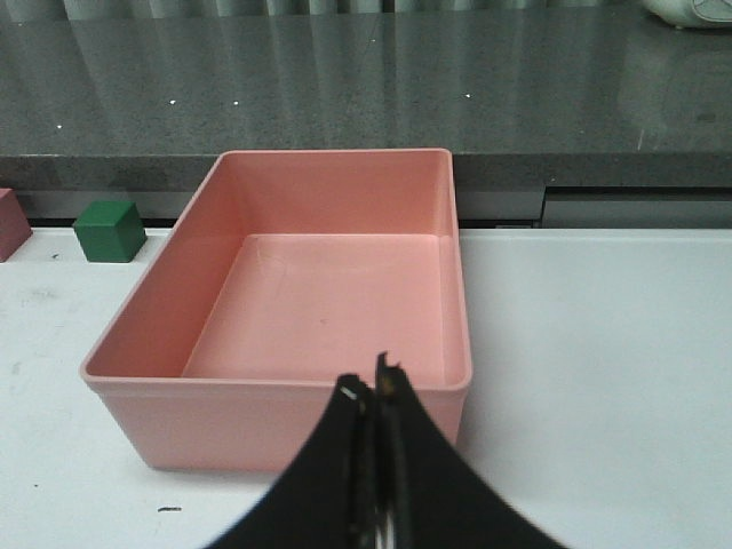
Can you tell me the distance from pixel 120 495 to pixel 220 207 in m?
0.279

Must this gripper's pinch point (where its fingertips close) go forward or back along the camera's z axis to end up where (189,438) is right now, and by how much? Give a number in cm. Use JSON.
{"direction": "forward", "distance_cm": 25.9}

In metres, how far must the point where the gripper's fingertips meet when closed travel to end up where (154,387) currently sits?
0.261

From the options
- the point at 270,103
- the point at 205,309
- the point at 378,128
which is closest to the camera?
the point at 205,309

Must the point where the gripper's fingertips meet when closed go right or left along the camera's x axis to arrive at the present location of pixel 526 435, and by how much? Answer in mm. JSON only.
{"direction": "right", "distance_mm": 117}

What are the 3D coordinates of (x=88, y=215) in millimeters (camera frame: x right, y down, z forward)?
(-293, -49, 608)

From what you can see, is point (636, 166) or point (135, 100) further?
point (135, 100)

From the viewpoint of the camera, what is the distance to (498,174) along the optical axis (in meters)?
0.597

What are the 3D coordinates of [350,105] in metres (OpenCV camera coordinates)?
(-0.015, -0.195, 0.707)

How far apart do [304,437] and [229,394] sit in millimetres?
60

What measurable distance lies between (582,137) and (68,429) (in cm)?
55.3

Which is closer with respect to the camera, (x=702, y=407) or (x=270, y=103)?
(x=702, y=407)

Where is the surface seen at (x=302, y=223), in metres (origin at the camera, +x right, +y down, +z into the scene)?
(-0.067, -0.042, 0.631)

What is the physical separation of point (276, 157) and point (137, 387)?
307 millimetres

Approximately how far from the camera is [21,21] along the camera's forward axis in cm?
118.3

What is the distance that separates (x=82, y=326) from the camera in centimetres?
53.6

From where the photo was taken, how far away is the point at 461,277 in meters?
0.400

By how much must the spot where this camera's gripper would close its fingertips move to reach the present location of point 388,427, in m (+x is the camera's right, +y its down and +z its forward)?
(0.001, -0.005, -0.026)

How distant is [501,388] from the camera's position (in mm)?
451

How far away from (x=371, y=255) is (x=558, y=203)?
215 millimetres

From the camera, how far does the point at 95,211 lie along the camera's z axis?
0.616m

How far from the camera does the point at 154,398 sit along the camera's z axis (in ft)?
1.144

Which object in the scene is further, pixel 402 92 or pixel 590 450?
pixel 402 92

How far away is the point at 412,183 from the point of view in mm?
589

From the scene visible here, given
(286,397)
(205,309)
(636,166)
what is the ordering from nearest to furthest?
(286,397), (205,309), (636,166)

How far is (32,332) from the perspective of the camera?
534 millimetres

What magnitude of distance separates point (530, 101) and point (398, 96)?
0.162m
